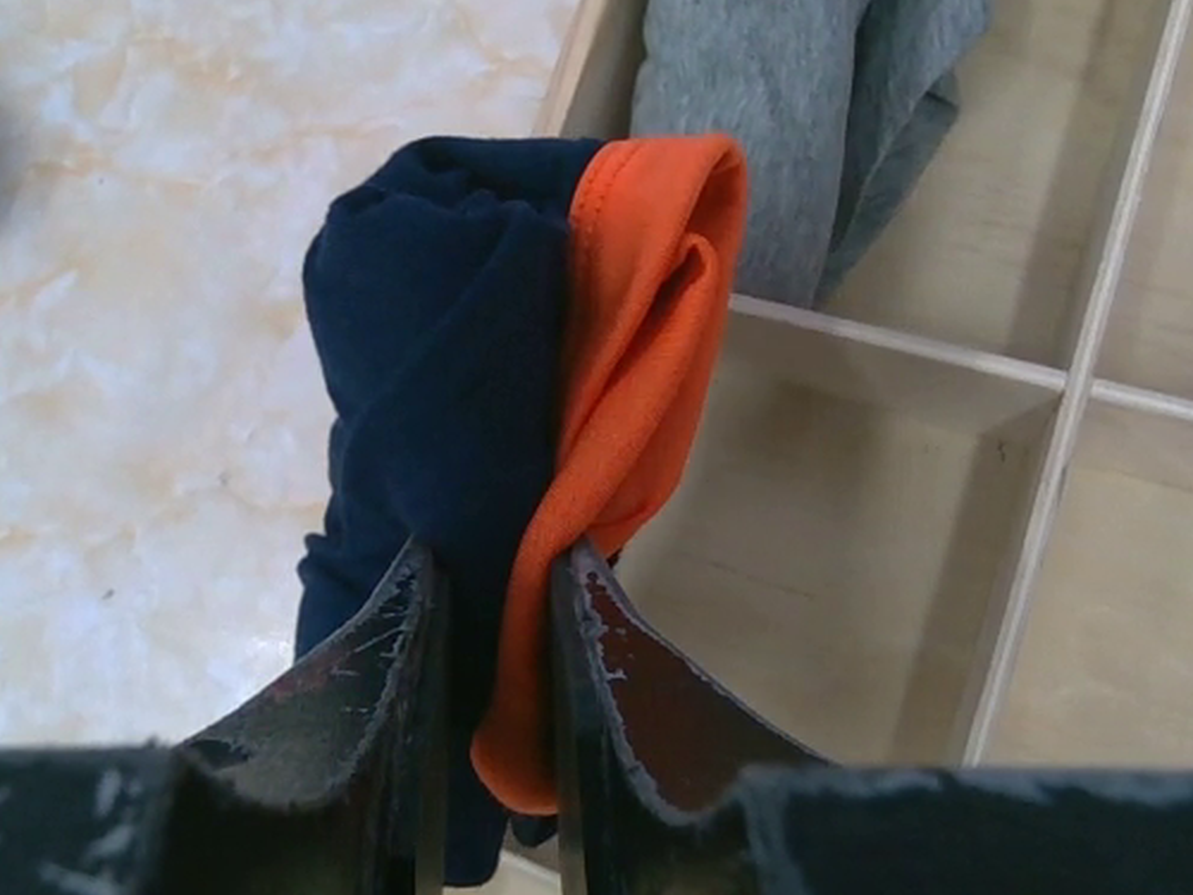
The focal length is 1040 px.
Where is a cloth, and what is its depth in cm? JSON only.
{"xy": [814, 22], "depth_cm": 19.0}
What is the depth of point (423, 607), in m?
0.111
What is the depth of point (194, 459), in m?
0.287
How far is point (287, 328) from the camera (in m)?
0.287
